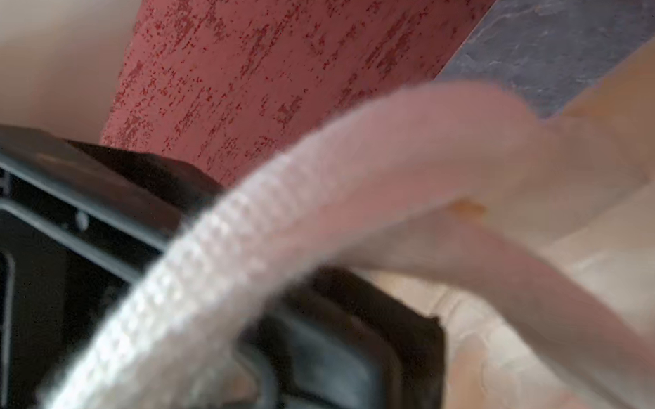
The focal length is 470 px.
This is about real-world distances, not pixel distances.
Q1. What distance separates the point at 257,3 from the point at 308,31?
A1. 3.0in.

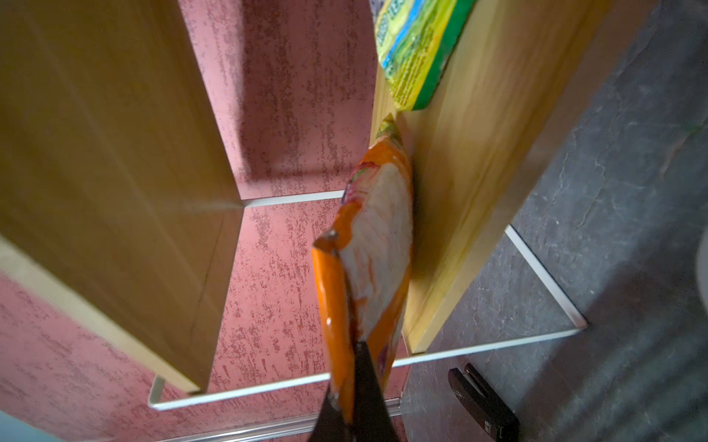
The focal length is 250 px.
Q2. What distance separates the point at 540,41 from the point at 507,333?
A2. 13.4in.

